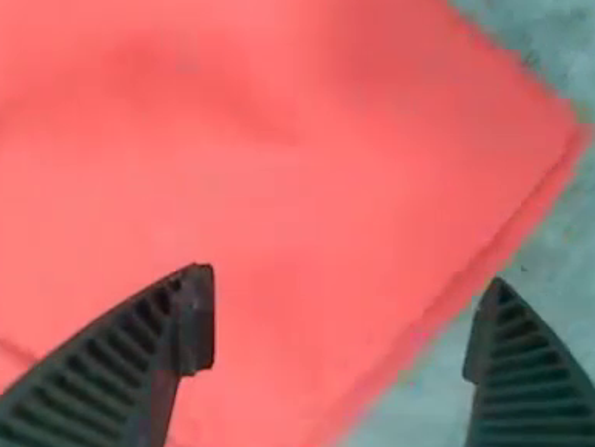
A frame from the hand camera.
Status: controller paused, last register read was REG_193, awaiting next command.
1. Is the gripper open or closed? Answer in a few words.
It is open
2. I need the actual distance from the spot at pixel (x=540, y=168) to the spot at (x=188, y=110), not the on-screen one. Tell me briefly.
Around 101 mm, point to point.
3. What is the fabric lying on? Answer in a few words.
A greenish-grey surface
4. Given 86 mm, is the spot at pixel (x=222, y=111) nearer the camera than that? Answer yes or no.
No
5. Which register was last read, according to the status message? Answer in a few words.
REG_193
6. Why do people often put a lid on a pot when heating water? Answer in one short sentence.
The lid traps heat so the water boils faster.
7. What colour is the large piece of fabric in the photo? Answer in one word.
Red
